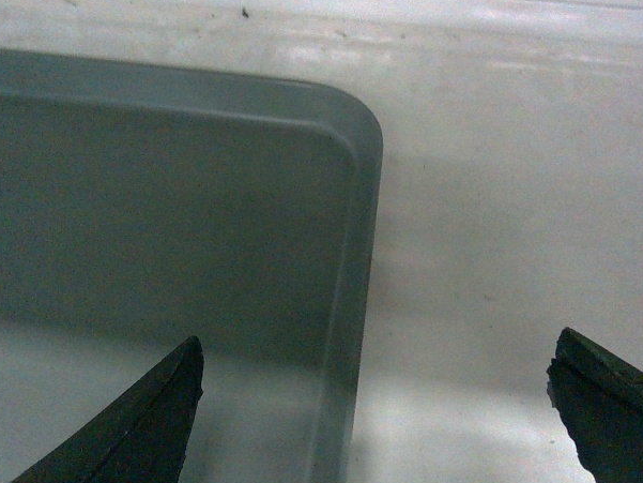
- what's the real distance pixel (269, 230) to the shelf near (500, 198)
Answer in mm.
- I get 91 mm.
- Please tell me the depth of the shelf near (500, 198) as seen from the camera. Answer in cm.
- I'd say 16.3 cm.
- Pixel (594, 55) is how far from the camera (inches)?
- Around 9.0 in.
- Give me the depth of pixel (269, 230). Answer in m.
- Pixel (269, 230) sits about 0.173 m away.
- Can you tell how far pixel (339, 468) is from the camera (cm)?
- Estimated at 10.3 cm.
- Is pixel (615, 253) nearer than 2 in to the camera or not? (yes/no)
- no
